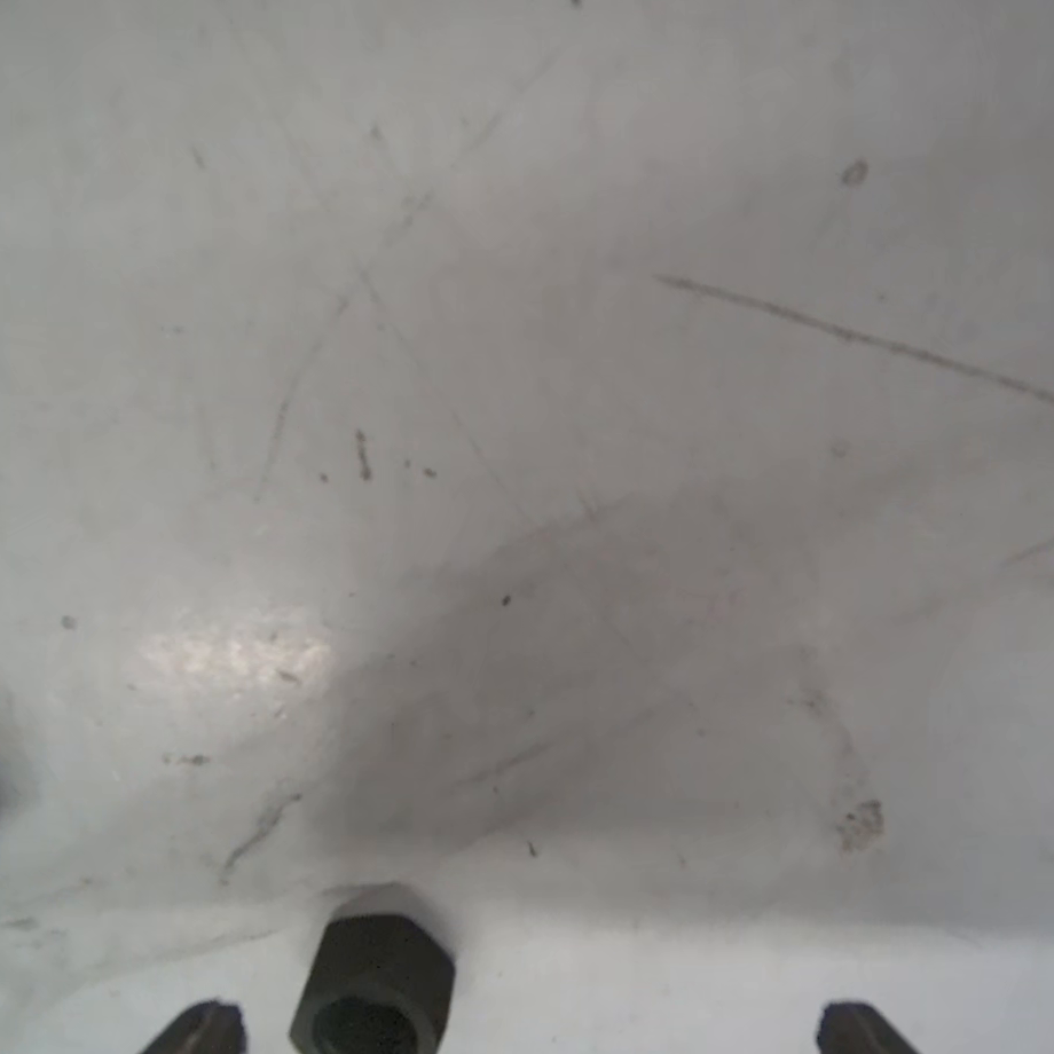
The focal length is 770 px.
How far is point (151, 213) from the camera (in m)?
0.082
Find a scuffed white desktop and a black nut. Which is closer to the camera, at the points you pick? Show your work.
Scuffed white desktop: pixel (769, 333), depth ≈ 8.3 cm
Black nut: pixel (374, 992), depth ≈ 10.4 cm
Depths: 8.3 < 10.4
Closer to the camera: scuffed white desktop
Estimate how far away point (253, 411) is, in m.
0.089
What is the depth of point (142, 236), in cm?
8.3
